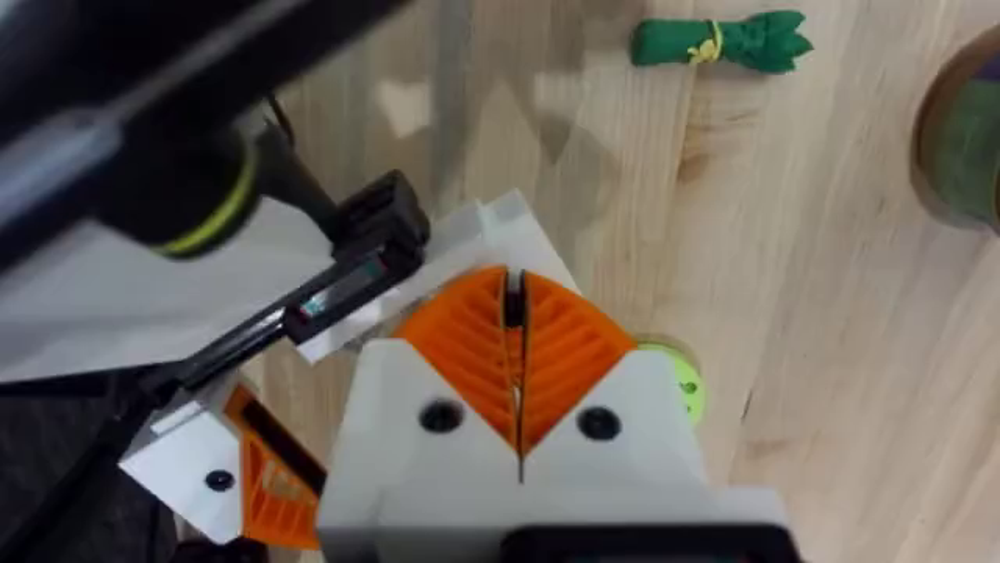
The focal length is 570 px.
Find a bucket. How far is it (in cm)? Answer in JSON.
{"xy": [961, 141], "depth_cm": 33.2}
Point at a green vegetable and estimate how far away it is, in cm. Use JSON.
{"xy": [722, 41], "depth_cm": 32.7}
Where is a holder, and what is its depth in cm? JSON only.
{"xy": [352, 268], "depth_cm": 17.0}
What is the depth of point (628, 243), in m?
0.391
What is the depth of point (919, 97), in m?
0.366
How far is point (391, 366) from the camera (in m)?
0.150
